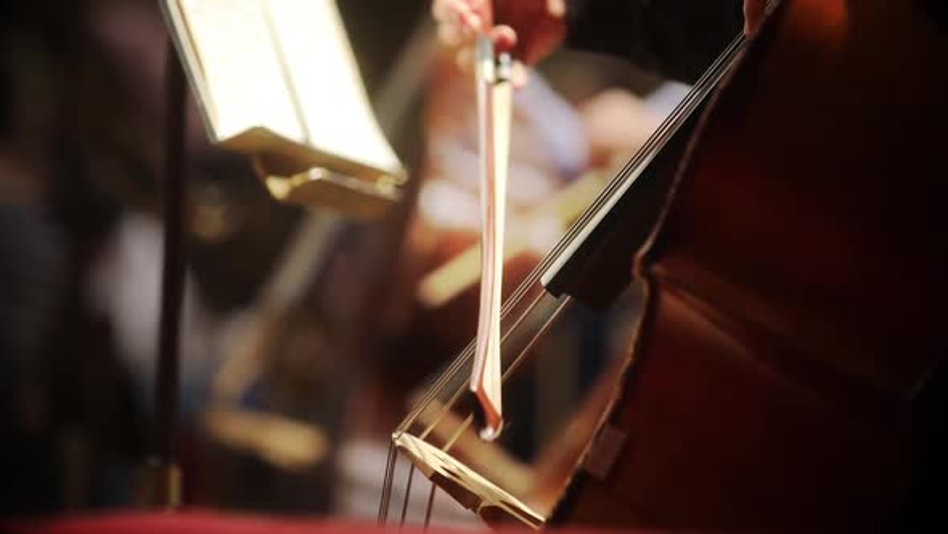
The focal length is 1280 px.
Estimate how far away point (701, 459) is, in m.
1.250
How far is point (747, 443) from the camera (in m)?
1.241
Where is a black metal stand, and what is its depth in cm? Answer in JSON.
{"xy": [169, 301], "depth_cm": 169.0}
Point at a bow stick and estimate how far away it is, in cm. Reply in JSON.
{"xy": [490, 225], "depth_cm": 136.2}
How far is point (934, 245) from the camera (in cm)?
119.0
